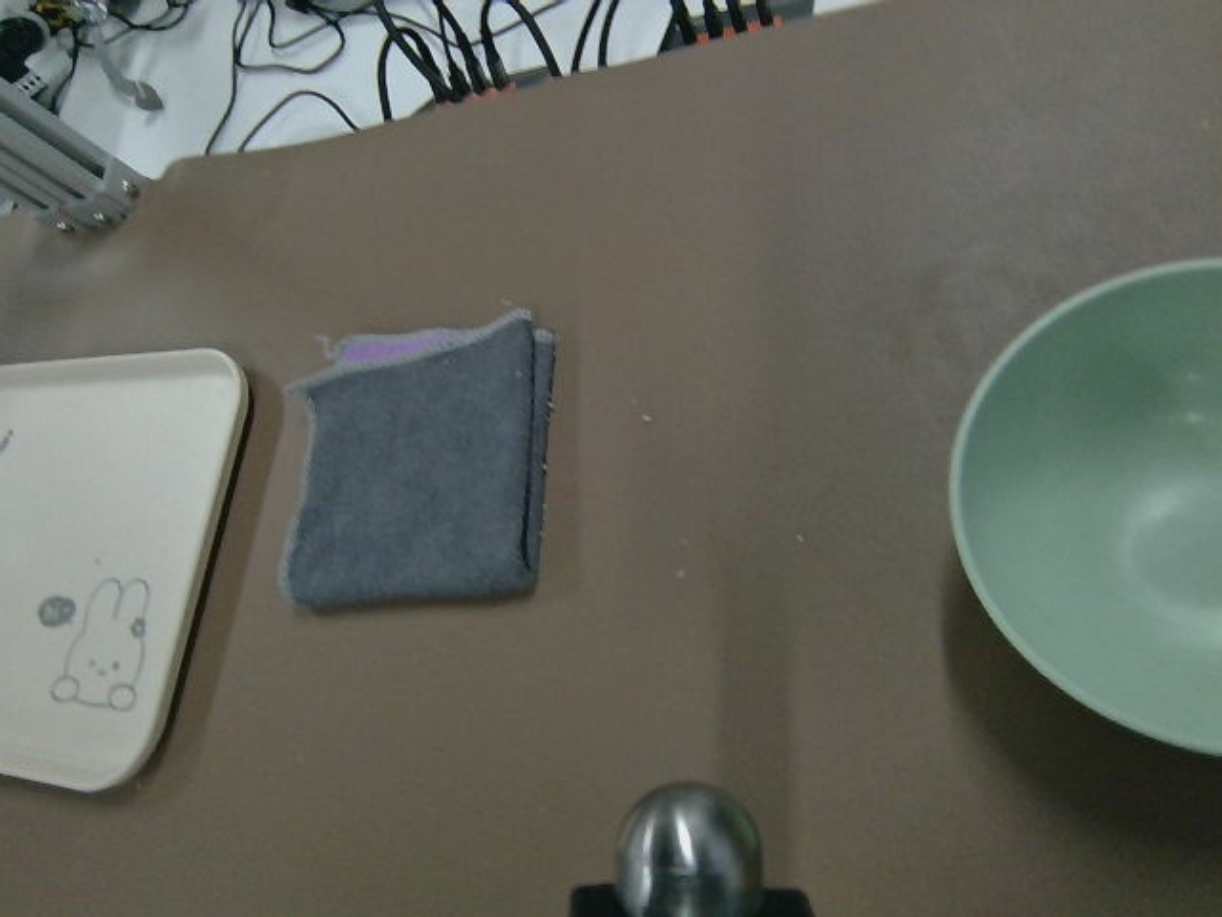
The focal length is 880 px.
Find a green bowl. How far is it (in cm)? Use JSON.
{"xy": [1089, 444], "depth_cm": 28.1}
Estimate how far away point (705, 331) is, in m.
0.364
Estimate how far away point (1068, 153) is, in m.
0.329
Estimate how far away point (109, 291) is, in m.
0.532
